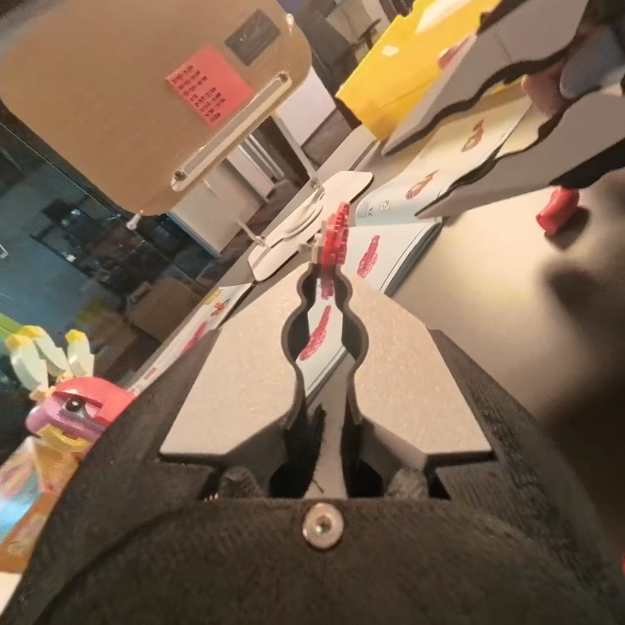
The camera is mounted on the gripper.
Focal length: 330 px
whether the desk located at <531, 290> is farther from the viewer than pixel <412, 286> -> no
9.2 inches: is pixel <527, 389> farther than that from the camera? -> no
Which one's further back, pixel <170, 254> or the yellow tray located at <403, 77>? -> pixel <170, 254>
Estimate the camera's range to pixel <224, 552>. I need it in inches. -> 1.9 inches
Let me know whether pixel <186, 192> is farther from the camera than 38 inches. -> no
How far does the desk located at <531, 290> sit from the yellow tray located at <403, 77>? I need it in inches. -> 14.8 inches
